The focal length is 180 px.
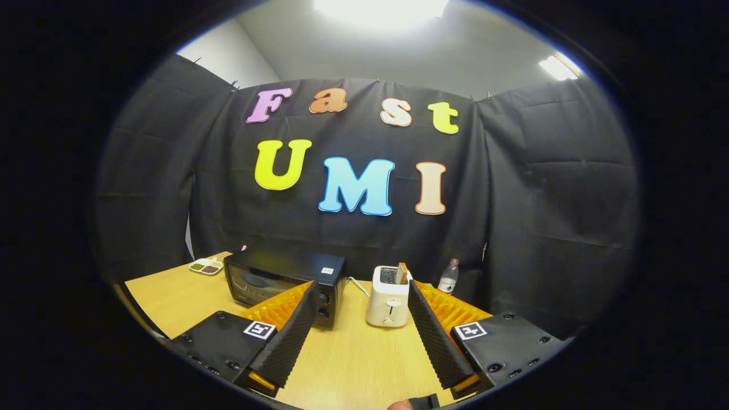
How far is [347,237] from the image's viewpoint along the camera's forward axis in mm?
875

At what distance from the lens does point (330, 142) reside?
0.854 metres

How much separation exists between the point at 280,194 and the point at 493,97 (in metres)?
1.539

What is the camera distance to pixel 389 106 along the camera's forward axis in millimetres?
867

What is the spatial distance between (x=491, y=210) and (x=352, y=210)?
28.66 inches

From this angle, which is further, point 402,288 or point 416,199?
point 416,199

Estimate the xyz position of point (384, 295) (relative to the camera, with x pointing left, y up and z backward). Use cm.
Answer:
(-3.6, -24.0, -39.0)

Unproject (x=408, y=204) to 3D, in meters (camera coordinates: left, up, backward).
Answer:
(-0.188, 0.022, -0.890)

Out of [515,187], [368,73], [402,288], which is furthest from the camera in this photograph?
[368,73]

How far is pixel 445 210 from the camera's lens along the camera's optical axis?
0.901m

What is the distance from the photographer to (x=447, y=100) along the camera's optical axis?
2.922 feet

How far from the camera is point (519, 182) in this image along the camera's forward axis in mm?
694

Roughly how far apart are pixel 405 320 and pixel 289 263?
0.359 metres

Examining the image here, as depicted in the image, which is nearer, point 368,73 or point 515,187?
point 515,187

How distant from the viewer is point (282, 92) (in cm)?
81.8

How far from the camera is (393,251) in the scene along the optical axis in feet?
2.931

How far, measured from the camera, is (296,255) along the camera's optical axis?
0.506 metres

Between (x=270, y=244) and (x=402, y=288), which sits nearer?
(x=402, y=288)

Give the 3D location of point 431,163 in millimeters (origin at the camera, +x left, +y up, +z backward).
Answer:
(-322, 266, -888)

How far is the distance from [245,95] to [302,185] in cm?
94.6

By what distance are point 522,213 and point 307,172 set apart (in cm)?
109.6

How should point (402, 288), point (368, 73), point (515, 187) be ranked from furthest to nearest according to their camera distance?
point (368, 73) > point (515, 187) > point (402, 288)

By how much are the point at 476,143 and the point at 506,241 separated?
0.632m
